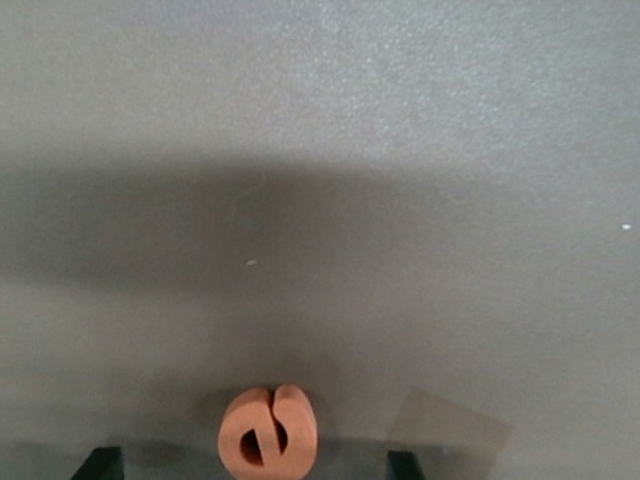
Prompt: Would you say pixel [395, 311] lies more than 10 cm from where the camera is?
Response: yep

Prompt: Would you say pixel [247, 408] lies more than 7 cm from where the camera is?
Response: yep

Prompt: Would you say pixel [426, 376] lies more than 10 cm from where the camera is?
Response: yep

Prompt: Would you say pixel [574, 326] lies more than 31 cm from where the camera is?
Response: nope

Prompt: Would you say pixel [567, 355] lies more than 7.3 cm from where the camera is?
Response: yep

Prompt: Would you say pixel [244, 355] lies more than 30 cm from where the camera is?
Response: nope

